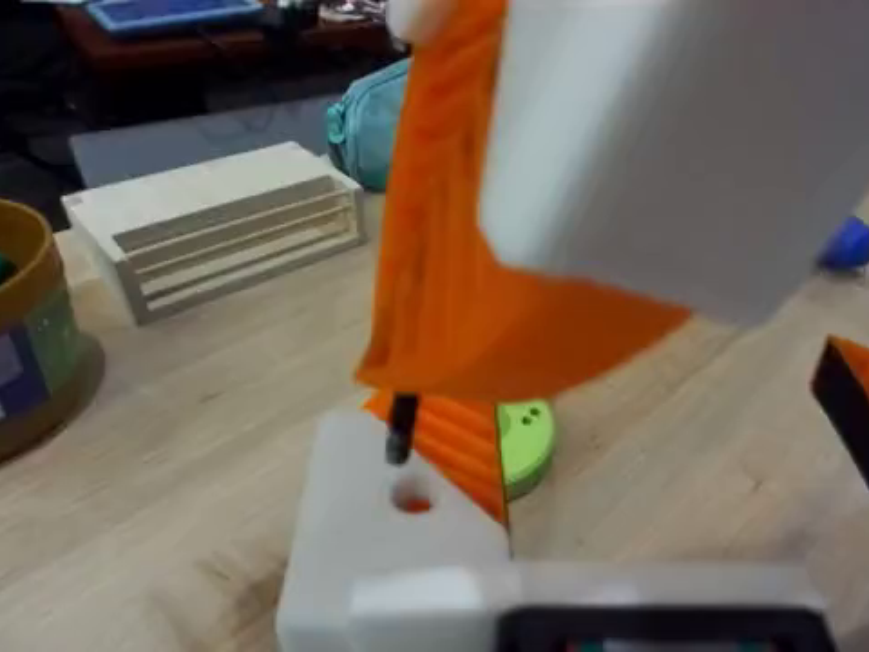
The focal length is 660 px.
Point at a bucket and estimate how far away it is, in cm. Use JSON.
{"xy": [11, 343], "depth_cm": 32.2}
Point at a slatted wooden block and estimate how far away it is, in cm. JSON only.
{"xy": [196, 229], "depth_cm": 47.7}
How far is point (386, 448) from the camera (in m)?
0.156
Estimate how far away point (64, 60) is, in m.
2.013
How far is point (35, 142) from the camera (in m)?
2.270
